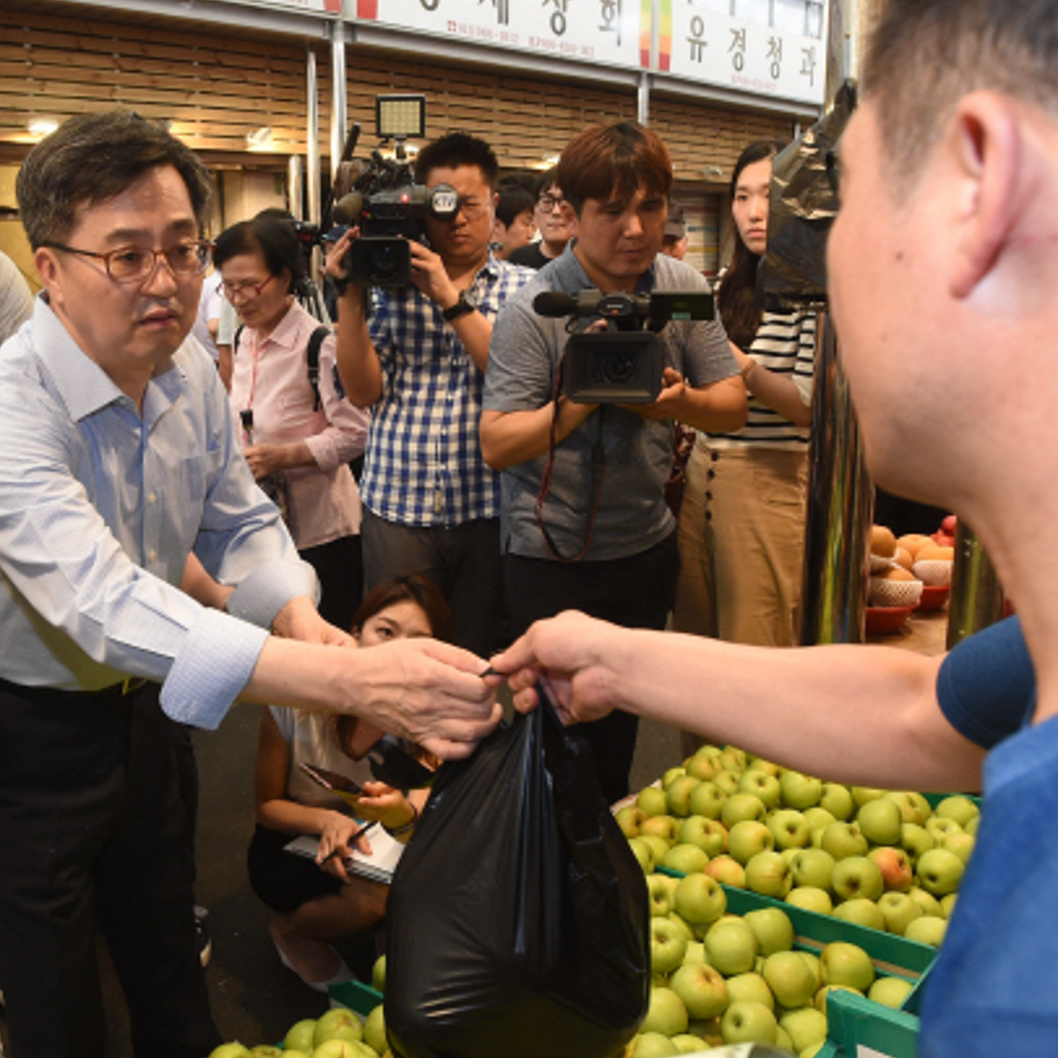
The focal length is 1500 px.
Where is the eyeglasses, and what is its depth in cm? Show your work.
Position in the image: (147, 259)
Opposite edges: (48, 248), (209, 261)
Apparent size = sqrt((209 - 48)^2 + (261 - 248)^2) = 162 px
Real size ≈ 16.9 cm
Depth = focal length * real size / apparent size = 1500 * 16.9 / 162 = 156.5 cm
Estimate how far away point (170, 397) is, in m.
1.701
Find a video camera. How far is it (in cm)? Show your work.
Position in the image: (392, 196)
Opposite edges: (381, 285), (402, 95)
Apparent size = sqrt((402 - 381)^2 + (285 - 95)^2) = 191 px
Real size ≈ 33.6 cm
Depth = focal length * real size / apparent size = 1500 * 33.6 / 191 = 263.9 cm
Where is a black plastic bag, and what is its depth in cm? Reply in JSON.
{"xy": [512, 931], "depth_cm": 121.0}
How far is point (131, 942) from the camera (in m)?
1.759
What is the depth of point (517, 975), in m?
1.199
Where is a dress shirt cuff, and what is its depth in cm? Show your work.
Position in the image: (212, 668)
Opposite edges: (181, 720), (238, 621)
Apparent size = sqrt((238 - 181)^2 + (720 - 621)^2) = 114 px
Real size ≈ 10.9 cm
Depth = focal length * real size / apparent size = 1500 * 10.9 / 114 = 143.4 cm
